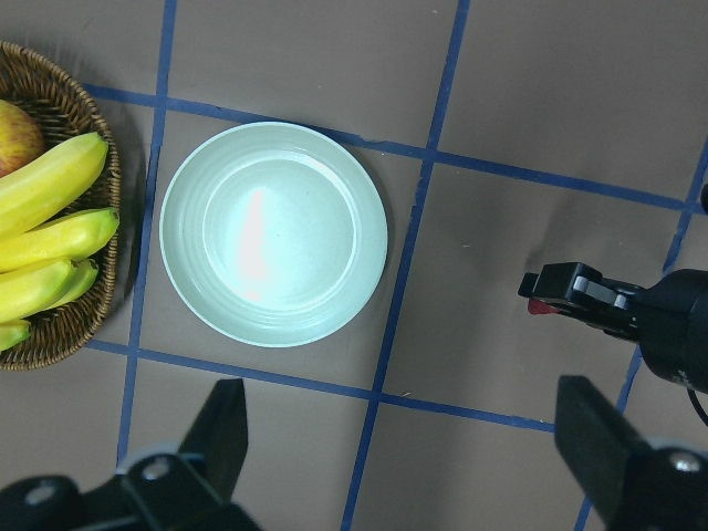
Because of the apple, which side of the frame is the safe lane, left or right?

right

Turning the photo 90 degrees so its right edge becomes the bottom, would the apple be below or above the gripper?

above

